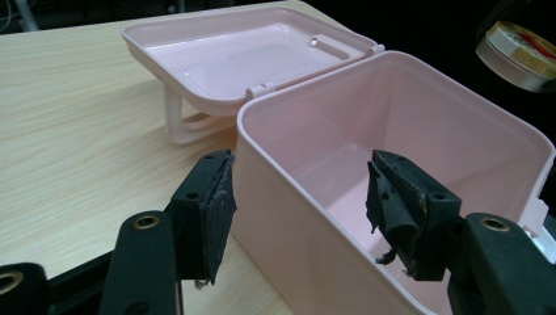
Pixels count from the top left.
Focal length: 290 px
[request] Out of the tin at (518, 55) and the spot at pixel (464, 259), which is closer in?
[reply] the spot at pixel (464, 259)
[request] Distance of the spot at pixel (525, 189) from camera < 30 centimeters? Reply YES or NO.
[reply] YES
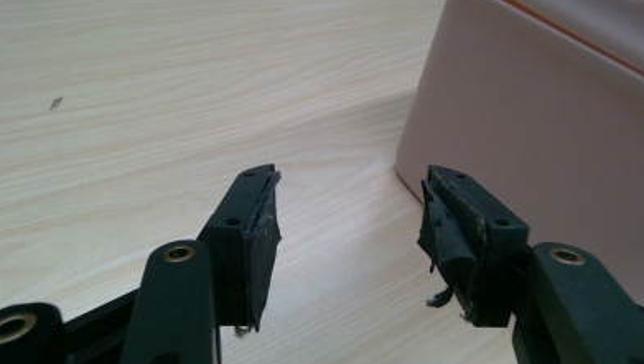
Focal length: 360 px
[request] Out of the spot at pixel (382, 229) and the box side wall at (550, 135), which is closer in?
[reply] the box side wall at (550, 135)
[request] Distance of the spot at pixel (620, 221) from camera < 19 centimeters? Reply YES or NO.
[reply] YES
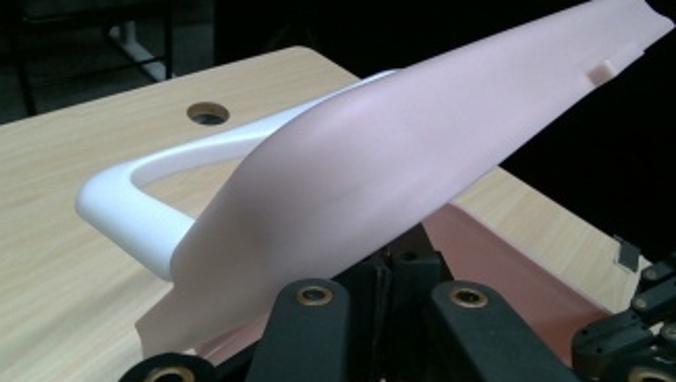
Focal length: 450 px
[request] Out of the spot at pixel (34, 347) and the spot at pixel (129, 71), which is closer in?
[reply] the spot at pixel (34, 347)
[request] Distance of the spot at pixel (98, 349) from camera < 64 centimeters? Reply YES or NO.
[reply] YES
